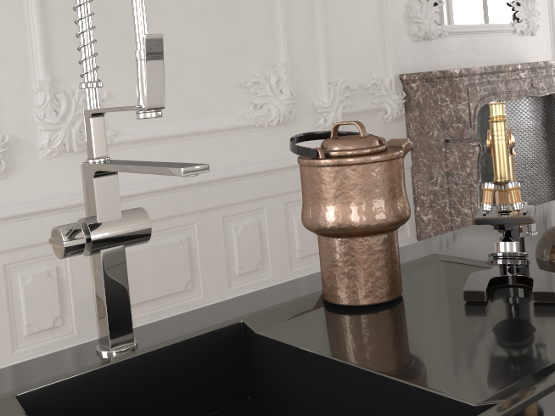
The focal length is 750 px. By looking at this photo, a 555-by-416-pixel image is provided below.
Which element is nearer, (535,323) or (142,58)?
(142,58)

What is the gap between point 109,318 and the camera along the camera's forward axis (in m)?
1.06

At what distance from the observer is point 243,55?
13.4 ft

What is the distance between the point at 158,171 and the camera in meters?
0.88

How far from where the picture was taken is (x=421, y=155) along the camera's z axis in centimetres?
488

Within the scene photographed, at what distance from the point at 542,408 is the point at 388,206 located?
0.42 metres

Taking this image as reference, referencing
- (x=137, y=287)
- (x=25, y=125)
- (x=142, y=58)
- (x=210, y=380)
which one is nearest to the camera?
(x=142, y=58)

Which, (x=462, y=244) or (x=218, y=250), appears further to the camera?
(x=218, y=250)

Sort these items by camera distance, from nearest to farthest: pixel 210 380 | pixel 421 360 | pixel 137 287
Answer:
1. pixel 421 360
2. pixel 210 380
3. pixel 137 287

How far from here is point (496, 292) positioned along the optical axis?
1.18m

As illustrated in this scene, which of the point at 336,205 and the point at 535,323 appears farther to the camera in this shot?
the point at 336,205

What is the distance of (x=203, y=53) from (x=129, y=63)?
17.3 inches

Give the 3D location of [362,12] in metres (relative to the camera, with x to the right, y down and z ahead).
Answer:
(0.54, -1.23, 4.62)

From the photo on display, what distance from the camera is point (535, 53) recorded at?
5.84 meters

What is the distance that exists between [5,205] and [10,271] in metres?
0.29

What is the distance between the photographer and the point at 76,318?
141 inches

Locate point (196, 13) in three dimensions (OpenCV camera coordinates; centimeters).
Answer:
(-43, -102, 386)

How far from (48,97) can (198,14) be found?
95 cm

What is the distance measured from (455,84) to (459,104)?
5.1 inches

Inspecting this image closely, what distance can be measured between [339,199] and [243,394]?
32cm

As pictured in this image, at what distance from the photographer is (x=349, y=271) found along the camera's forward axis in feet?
3.83

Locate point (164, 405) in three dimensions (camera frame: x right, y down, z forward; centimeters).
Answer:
(-16, 27, 107)

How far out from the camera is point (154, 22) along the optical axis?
372 cm
